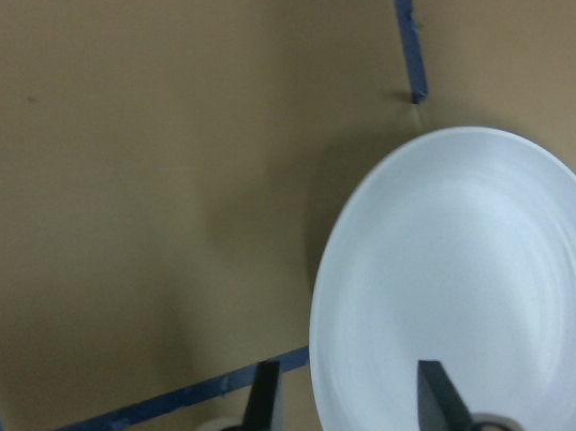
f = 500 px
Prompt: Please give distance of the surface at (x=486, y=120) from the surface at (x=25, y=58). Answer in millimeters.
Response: 231 mm.

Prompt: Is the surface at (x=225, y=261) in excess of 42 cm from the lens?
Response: No.

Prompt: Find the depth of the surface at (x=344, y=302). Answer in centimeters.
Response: 26.1 cm.

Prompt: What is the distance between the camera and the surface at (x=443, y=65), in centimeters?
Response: 26.3 cm.

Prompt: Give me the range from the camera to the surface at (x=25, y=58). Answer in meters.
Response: 0.218 m.

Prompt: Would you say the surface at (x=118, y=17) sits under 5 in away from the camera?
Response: No.

